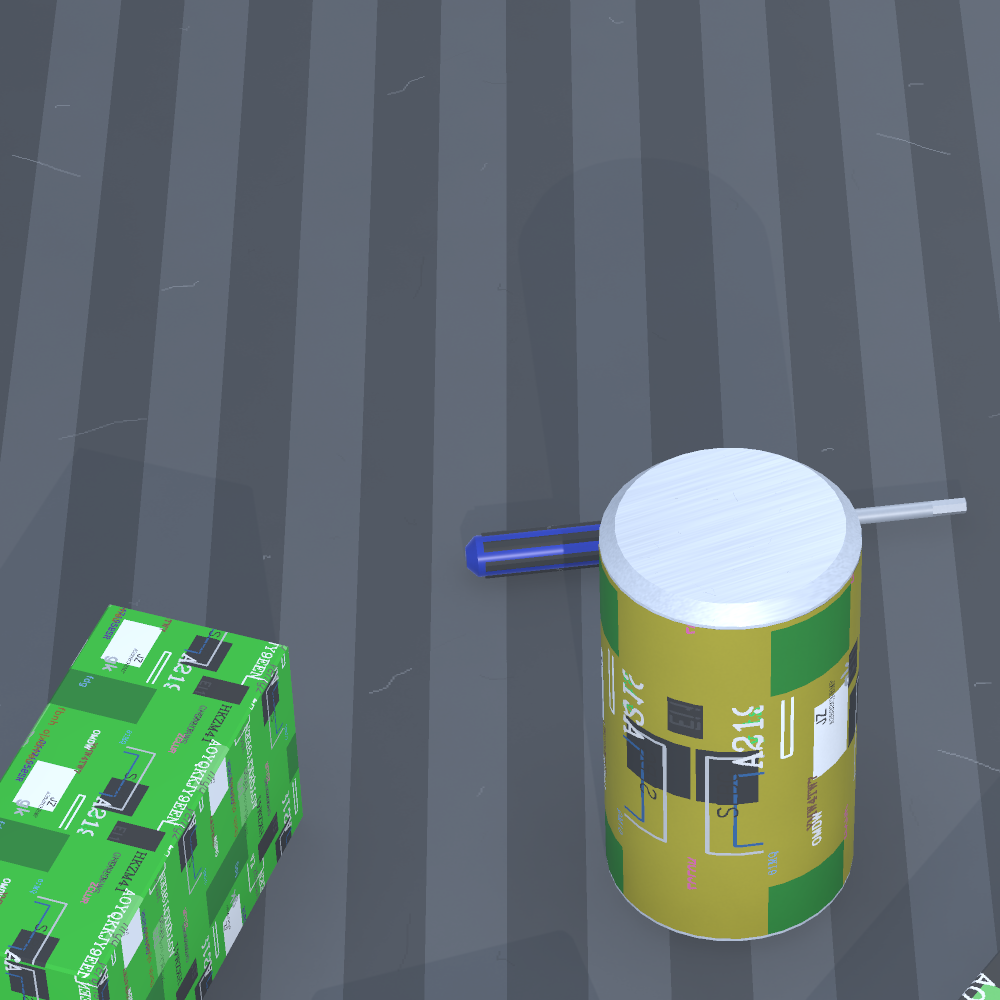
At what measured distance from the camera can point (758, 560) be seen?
3.714ft

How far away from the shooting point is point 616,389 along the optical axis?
4.491 feet

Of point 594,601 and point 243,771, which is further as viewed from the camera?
point 594,601

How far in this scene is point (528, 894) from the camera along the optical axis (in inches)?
47.91

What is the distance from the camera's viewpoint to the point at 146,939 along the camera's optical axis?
114.0 centimetres

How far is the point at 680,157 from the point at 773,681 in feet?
1.156

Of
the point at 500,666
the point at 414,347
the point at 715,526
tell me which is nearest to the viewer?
the point at 715,526

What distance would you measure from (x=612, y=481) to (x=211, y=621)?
12.8 centimetres

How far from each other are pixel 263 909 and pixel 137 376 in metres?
0.225

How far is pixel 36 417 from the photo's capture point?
1368 mm

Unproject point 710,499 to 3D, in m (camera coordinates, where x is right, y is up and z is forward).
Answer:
(0.053, 0.000, 1.149)

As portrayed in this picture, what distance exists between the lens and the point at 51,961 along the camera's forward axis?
1.116 metres

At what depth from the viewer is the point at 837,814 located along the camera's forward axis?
1185 mm

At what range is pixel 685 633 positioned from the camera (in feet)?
3.691

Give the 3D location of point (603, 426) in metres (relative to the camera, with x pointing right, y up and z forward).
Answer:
(0.031, 0.022, 1.356)

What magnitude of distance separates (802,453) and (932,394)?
4.7 cm

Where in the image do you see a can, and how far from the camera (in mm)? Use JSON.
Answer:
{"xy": [730, 691], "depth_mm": 1135}

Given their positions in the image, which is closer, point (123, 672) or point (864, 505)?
point (123, 672)
